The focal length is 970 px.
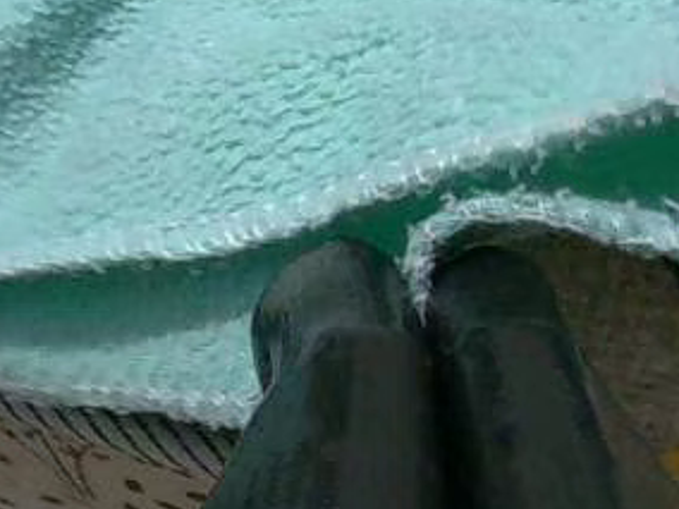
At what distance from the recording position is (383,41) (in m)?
0.11

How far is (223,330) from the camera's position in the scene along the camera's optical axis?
0.362 ft

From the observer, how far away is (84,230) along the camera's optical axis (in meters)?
0.12

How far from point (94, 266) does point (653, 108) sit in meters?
0.07

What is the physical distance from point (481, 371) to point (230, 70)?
2.40 inches

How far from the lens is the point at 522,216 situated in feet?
0.29

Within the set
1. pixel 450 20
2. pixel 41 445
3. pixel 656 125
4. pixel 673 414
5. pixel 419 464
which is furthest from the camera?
pixel 41 445

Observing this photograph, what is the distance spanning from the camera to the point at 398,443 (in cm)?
6.4

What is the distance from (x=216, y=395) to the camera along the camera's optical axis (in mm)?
109

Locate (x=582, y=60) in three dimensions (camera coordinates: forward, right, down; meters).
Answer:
(0.096, 0.024, -0.019)

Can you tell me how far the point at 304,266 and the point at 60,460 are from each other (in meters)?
0.12

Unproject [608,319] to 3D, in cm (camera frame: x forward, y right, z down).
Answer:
(13.8, 3.8, 0.9)

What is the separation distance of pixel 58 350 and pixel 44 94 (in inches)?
1.35

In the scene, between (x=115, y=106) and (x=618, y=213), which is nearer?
(x=618, y=213)

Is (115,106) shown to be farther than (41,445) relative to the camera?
No

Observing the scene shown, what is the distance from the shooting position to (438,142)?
9.5cm

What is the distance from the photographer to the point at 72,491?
219 mm

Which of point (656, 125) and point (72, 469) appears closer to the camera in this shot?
point (656, 125)

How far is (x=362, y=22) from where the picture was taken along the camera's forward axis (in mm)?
114

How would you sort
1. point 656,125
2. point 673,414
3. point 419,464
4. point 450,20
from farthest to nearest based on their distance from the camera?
point 673,414
point 450,20
point 656,125
point 419,464

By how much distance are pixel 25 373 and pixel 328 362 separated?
0.07 m

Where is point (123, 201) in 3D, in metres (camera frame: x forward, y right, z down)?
(0.117, -0.026, -0.006)
